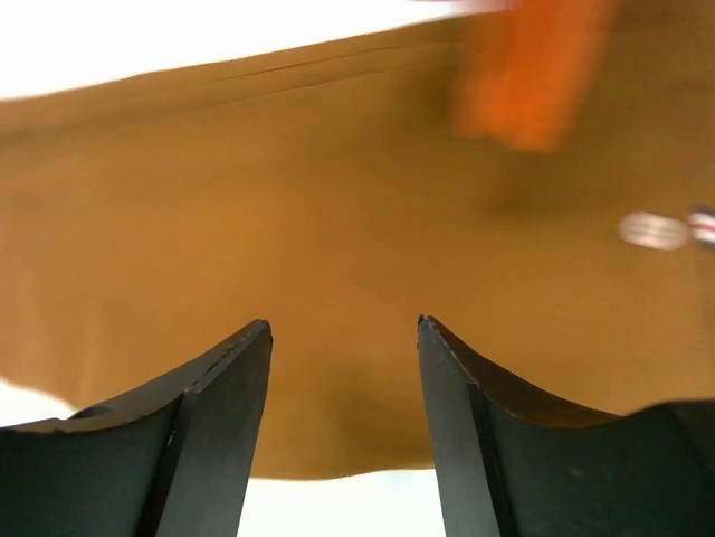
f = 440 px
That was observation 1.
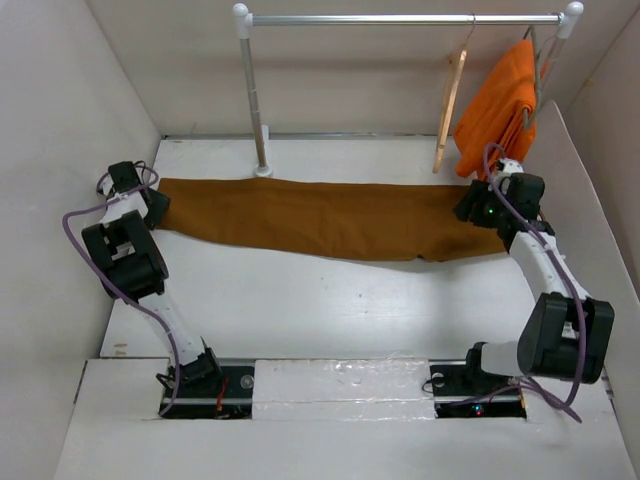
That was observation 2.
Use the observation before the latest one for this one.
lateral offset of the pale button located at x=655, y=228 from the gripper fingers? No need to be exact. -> right 156 mm
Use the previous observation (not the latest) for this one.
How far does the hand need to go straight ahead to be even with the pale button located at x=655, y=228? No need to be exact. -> 78 mm
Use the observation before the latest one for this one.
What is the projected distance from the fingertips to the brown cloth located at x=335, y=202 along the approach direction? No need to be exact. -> 136 mm
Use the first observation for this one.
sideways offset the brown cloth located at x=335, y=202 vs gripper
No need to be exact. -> left 9 mm
